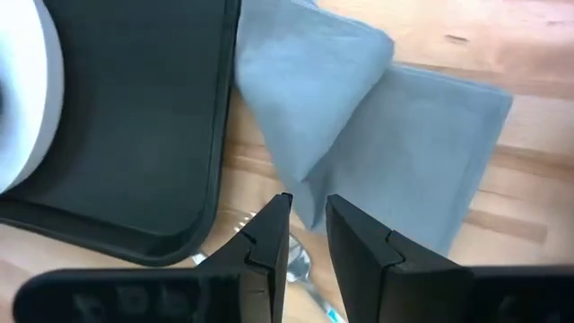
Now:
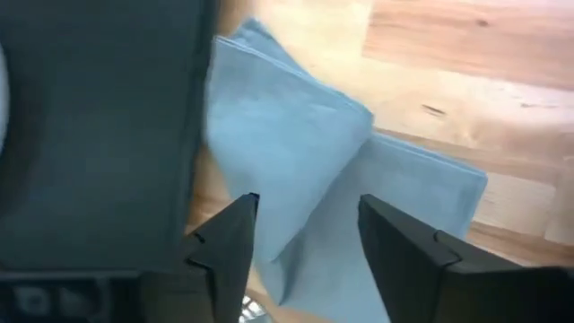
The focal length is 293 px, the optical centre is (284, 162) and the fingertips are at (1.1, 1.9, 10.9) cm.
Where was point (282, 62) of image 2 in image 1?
[305, 1]
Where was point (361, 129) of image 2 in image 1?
[381, 54]
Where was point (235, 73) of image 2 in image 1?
[262, 16]
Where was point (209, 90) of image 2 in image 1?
[238, 37]
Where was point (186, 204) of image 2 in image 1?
[222, 150]
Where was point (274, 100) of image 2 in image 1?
[298, 37]
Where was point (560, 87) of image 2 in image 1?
out of view
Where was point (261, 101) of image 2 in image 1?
[287, 43]
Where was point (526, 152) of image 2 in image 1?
[553, 71]
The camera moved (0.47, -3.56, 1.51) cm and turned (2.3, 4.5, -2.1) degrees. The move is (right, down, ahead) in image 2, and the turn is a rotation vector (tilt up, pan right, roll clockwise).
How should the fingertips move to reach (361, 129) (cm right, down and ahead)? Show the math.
In image 1: (381, 54)
Lens distortion: small
Corrected for the turn = (381, 54) rotated by (-2.3, -4.5, 2.1) degrees = (358, 73)
Parallax in y = 73 - 129 = -56 px
Pixels from centre = 73 - 162 = -89 px
Depth = (focal length * move down - pixels from centre * move ahead) / parallax = (293 * (-3.56) - (-89) * 1.51) / (-56) = (-1043.08 - (-134.39)) / (-56) = -908.69 / (-56) = 16.2 cm
Right of the camera = (x - centre x) * depth / focal length = (361 - 284) * 16.2 / 293 = 4.3 cm
Down from the camera = (y - centre y) * depth / focal length = (129 - 162) * 16.2 / 293 = -1.8 cm
Offset = (right, down, depth) - fingertips = (4.3, -1.8, 16.2) - (1.1, 1.9, 10.9) = (3.2, -3.7, 5.3) cm
Between the fingers? no
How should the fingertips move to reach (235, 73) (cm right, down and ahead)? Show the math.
In image 1: (262, 16)
Lens distortion: small
Corrected for the turn = (262, 16) rotated by (-2.3, -4.5, 2.1) degrees = (244, 28)
Parallax in y = 28 - 73 = -45 px
Pixels from centre = 28 - 162 = -134 px
Depth = (focal length * move down - pixels from centre * move ahead) / parallax = (293 * (-3.56) - (-134) * 1.51) / (-45) = (-1043.08 - (-202.34)) / (-45) = -840.74 / (-45) = 18.7 cm
Right of the camera = (x - centre x) * depth / focal length = (235 - 284) * 18.7 / 293 = -3.1 cm
Down from the camera = (y - centre y) * depth / focal length = (73 - 162) * 18.7 / 293 = -5.7 cm
Offset = (right, down, depth) - fingertips = (-3.1, -5.7, 18.7) - (1.1, 1.9, 10.9) = (-4.2, -7.6, 7.8) cm
Between the fingers? no
